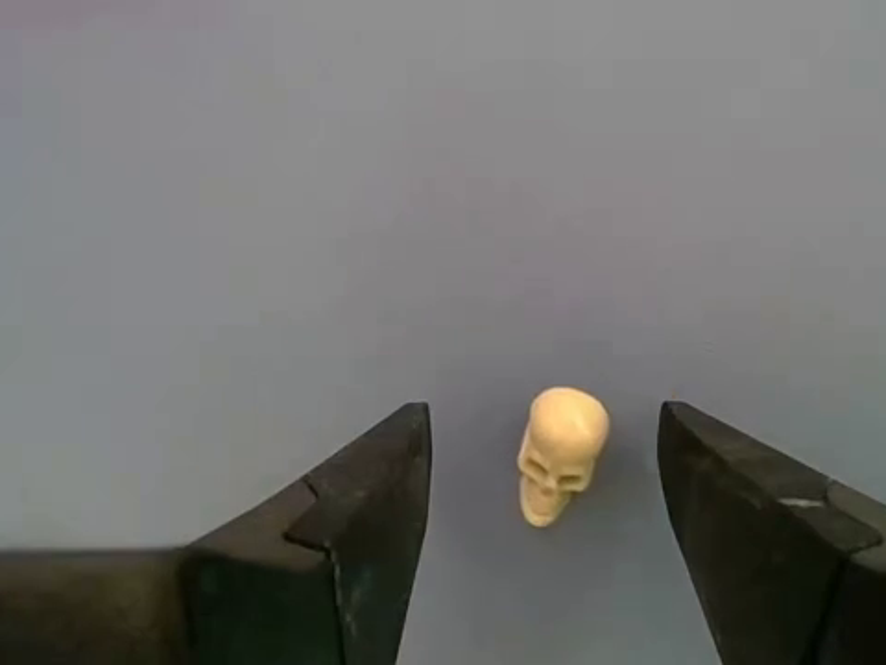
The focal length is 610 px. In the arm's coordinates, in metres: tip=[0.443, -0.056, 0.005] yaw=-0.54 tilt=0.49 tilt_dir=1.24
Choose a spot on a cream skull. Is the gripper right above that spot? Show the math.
Cream skull: at (565, 431)
Going straight down, the gripper lands at: (549, 435)
Offset right in the picture ≈ 0.003 m
Offset up in the picture ≈ 0.002 m
Picture right, in the arm's axes = (cos(yaw), sin(yaw)) = (cos(-0.54), sin(-0.54)) = (0.858, -0.514)
Picture up, in the arm's axes = (-sin(yaw), cos(yaw)) = (0.514, 0.858)
Move = offset right * picture right + offset up * picture up = 0.003 * (0.858, -0.514) + 0.002 * (0.514, 0.858) = (0.004, 0.000) m
Target = tip + move = (0.443, -0.056) + (0.004, 0.000) = (0.447, -0.056) m
Length of the move = sqrt(0.004^2 + 0.000^2) = 0.004 m
Lined up (within 0.02 m)? 0.004 < 0.02, so yes
